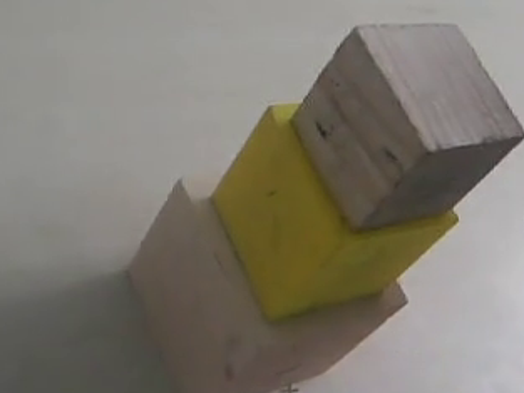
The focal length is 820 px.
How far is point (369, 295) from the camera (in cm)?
34.6
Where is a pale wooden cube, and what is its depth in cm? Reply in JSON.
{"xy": [226, 357], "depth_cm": 33.1}
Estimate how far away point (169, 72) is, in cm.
46.5
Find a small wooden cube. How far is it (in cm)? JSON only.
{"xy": [405, 122], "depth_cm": 25.4}
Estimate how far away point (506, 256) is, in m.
0.533
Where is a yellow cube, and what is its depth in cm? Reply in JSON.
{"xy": [305, 261], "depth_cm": 29.4}
